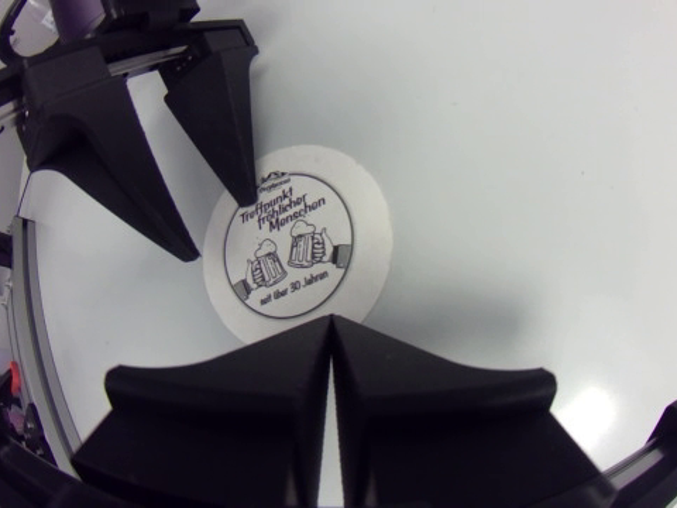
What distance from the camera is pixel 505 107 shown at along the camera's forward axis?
0.401 feet

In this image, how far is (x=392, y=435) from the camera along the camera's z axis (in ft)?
0.150

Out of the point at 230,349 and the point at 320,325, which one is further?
the point at 230,349

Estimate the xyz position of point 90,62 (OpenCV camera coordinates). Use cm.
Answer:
(-8.4, -6.3, 6.9)

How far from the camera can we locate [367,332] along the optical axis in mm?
105

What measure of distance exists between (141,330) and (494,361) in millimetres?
198

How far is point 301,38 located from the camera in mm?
173

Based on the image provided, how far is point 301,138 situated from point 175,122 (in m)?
0.117

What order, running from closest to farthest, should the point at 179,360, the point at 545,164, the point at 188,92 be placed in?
the point at 545,164 < the point at 188,92 < the point at 179,360

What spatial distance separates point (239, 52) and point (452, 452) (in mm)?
168

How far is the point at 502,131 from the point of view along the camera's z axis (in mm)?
121

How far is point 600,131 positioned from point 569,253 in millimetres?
63

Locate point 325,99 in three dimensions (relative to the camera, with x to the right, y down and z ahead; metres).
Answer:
(-0.007, -0.081, 0.156)

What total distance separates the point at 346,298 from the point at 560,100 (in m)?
0.138

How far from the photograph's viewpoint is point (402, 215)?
0.431ft

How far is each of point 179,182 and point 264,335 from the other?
4.50 inches

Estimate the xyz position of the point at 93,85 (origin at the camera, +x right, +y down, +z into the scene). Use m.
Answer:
(-0.076, -0.051, 0.067)

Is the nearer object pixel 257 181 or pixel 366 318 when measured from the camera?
pixel 366 318

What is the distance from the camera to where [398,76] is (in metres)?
0.144

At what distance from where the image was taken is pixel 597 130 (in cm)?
10.4

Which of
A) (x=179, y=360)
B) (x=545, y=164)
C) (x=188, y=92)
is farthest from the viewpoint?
(x=179, y=360)

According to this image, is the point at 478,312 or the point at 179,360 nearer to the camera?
the point at 478,312

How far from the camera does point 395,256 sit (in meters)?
0.130
